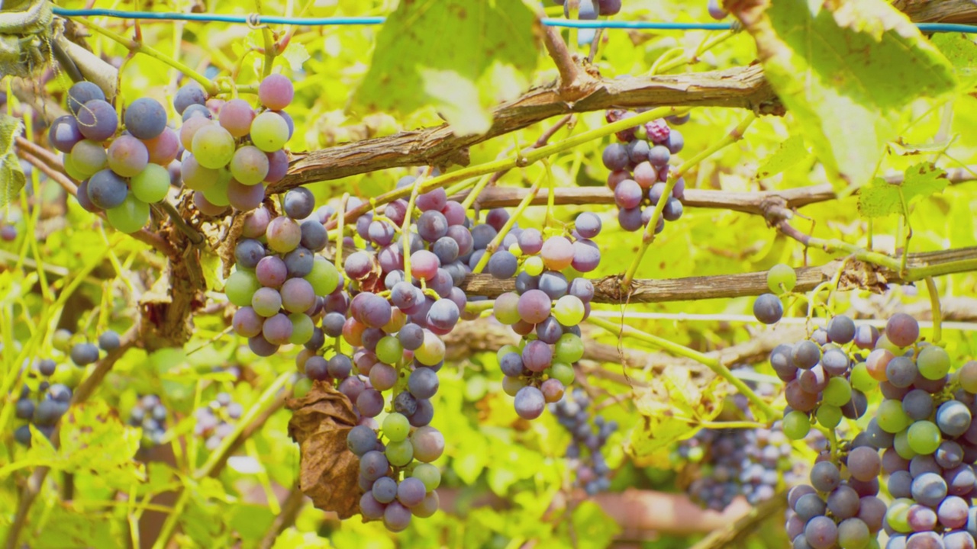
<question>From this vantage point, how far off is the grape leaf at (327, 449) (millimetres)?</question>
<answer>617 millimetres</answer>
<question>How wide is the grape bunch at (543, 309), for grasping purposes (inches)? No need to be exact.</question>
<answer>2 inches</answer>
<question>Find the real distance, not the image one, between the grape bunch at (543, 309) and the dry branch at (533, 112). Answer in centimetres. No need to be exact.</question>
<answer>10 centimetres</answer>
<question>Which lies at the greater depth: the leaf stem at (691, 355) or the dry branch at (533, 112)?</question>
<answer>The leaf stem</answer>
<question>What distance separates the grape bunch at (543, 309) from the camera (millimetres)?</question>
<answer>598 millimetres</answer>
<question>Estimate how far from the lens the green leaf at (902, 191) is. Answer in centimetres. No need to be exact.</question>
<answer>64 centimetres</answer>
